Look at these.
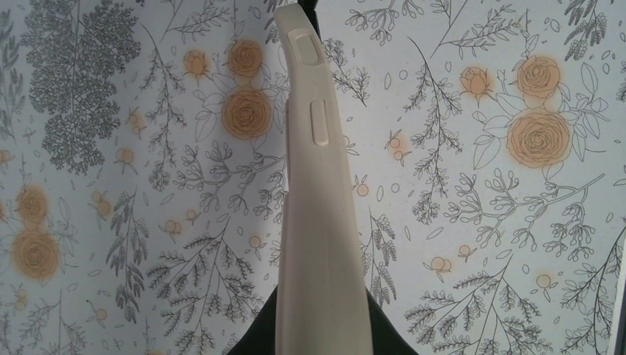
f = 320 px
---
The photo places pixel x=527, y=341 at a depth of 8.6 in.
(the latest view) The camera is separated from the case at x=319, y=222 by 2.6 in.
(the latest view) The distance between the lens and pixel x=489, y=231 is 8.6 in.
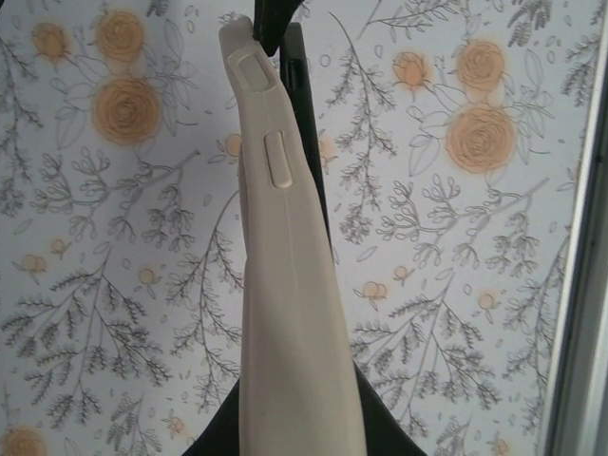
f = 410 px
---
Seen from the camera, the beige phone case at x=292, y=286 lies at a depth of 2.3 in.
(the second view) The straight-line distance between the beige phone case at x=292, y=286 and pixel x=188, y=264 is 7.6 in.
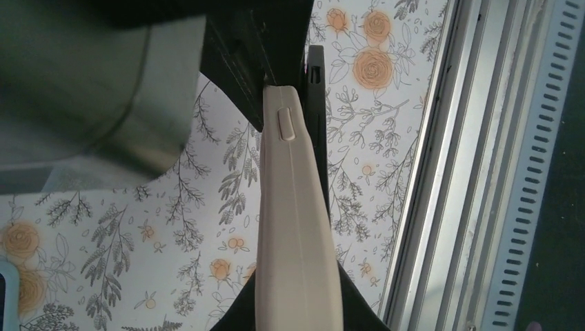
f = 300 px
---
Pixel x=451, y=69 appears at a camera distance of 11.6 in.
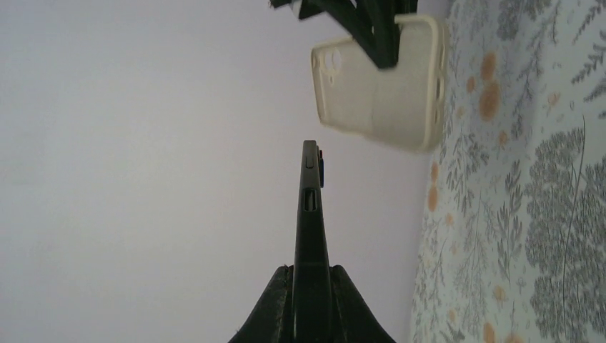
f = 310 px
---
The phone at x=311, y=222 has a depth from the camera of 3.6 in.
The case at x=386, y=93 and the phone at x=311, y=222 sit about 5.7 in from each other.
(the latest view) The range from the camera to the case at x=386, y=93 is 8.2 in.
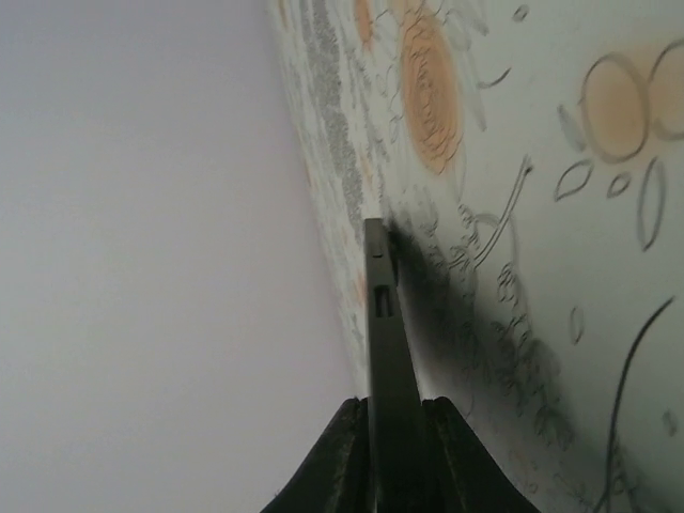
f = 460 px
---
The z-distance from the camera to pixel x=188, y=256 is 21.3 in.
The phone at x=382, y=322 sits 4.2 in from the camera.
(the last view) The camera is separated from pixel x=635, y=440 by 2.5 in.
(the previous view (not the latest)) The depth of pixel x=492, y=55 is 12.8 in.
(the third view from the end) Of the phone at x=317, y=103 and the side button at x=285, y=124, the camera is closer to the side button.
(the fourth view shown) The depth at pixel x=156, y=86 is 19.8 in.
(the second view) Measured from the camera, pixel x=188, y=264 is 9.5 in away.
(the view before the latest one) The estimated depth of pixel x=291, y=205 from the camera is 20.2 in.
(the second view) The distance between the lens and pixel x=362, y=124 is 9.2 in.
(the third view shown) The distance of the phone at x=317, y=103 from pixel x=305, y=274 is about 2.5 in.
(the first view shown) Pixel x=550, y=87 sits 8.3 in from the camera.
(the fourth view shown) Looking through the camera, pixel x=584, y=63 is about 8.2 in away.
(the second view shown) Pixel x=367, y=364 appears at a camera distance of 9.9 in.
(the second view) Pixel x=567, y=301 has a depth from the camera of 9.9 in.
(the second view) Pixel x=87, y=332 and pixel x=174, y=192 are 4.0 in apart.
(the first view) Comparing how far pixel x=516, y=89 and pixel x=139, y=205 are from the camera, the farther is pixel x=139, y=205.
